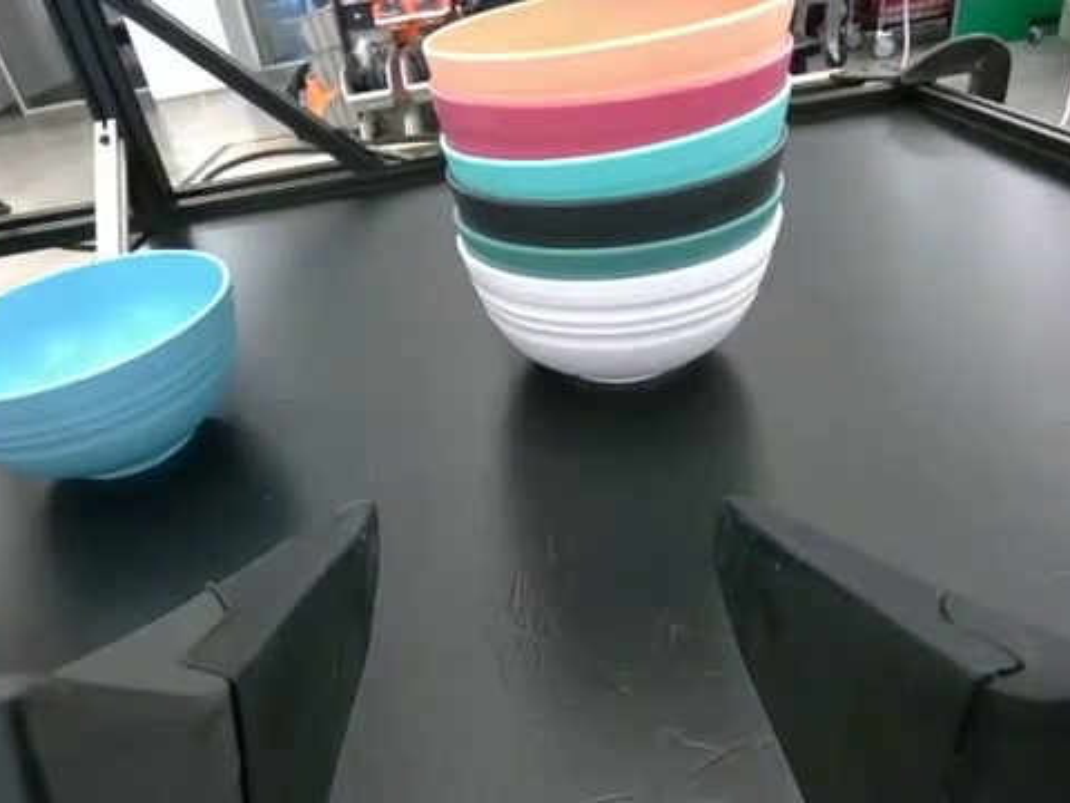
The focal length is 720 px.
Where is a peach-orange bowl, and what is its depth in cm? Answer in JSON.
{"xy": [558, 52], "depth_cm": 23.6}
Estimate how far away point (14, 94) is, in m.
5.117
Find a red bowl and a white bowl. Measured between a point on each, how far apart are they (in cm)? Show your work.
Red bowl: pixel (614, 123), depth ≈ 24.6 cm
White bowl: pixel (618, 331), depth ≈ 29.5 cm
Difference across the image ≈ 6.7 cm
Depth difference = 29.5 - 24.6 = 4.9 cm
Total distance = √(difference across the image² + depth difference²) = √(6.7² + 4.9²) = 8.3 cm
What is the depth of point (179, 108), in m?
4.114
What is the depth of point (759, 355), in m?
0.365
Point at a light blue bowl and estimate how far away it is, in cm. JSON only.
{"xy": [74, 387], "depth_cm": 29.0}
